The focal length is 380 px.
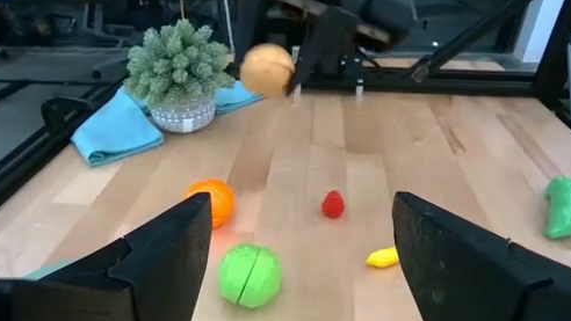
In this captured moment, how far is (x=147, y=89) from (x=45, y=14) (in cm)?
360.8

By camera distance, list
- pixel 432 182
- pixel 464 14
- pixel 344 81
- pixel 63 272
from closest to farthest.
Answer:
pixel 63 272 → pixel 432 182 → pixel 344 81 → pixel 464 14

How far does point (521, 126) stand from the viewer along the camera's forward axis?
22.00 inches

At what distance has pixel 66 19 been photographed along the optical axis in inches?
127.39

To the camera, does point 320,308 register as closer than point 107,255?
No

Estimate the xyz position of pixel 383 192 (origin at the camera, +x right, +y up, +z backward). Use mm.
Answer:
(109, -36, -429)

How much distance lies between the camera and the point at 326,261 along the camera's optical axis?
34.6 cm

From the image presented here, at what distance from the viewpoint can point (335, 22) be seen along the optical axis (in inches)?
11.74

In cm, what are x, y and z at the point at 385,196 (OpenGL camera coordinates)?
(11.0, -3.9, -42.3)

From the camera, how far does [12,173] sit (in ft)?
1.38

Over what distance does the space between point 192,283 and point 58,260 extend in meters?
0.31

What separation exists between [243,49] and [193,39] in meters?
0.22

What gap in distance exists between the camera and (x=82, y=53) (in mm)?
3309

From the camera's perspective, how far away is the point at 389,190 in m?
0.43

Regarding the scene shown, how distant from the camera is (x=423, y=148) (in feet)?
1.66

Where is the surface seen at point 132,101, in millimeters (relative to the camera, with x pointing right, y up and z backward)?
(-242, 94, -578)

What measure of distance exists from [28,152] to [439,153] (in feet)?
1.72

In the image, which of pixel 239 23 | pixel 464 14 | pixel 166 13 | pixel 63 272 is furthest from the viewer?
pixel 464 14

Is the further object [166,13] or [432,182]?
[166,13]

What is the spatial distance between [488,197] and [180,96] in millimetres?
380

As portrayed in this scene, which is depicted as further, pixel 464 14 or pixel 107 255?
pixel 464 14

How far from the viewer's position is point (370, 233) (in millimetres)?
376

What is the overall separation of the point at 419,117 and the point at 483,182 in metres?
0.17
